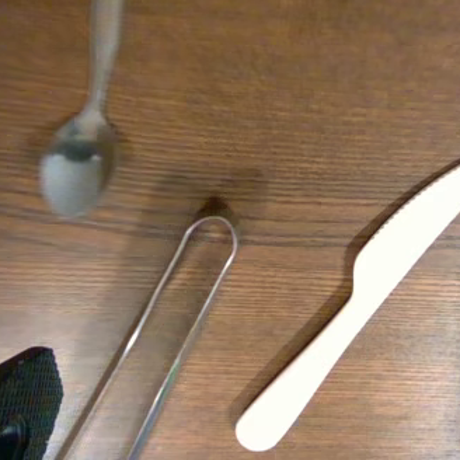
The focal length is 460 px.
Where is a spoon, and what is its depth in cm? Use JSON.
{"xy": [77, 160], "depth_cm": 18.6}
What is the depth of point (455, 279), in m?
0.209
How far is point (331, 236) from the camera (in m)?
0.202
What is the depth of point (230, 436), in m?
0.230
